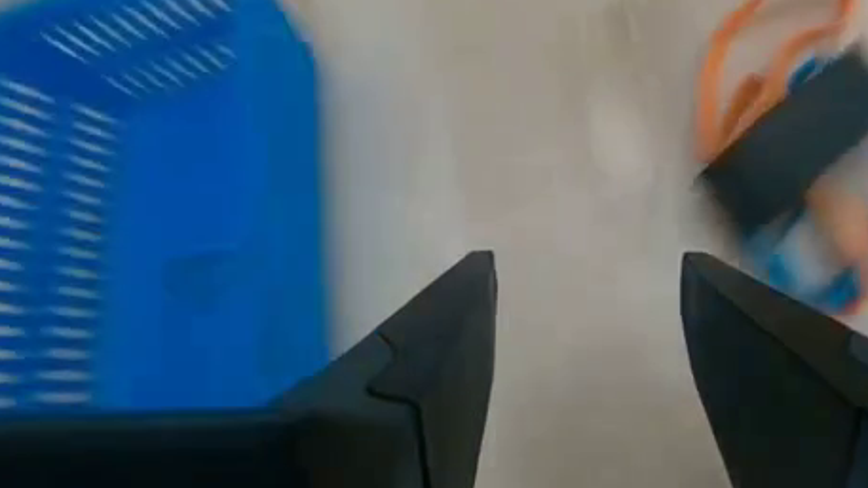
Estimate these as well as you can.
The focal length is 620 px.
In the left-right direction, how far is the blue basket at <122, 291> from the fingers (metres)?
0.158 metres to the left

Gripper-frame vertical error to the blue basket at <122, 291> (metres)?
0.061 metres down

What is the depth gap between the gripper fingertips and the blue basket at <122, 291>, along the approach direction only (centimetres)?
9.7 centimetres

